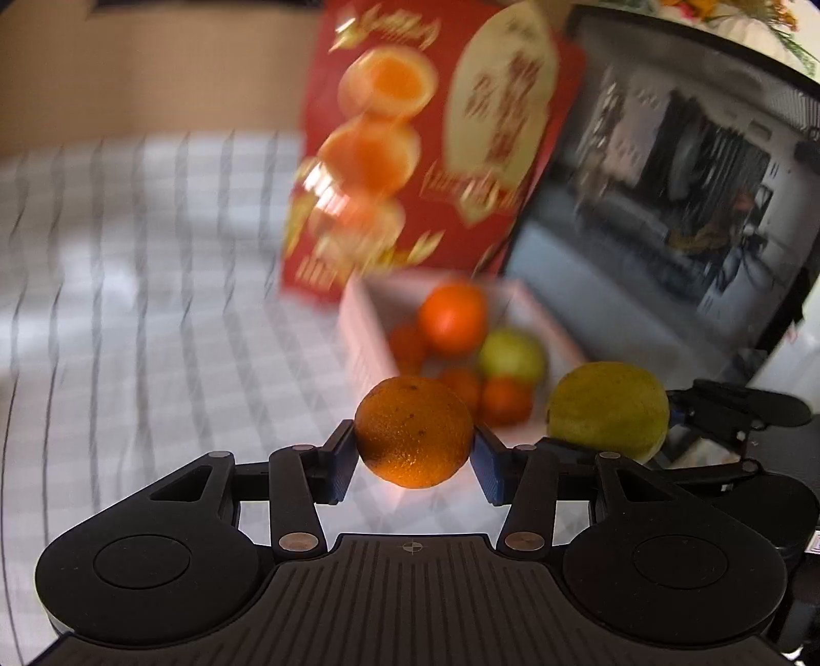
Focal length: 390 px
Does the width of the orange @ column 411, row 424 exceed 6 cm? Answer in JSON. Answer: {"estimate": false}
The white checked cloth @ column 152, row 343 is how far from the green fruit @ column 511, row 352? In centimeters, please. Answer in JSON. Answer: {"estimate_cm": 32.9}
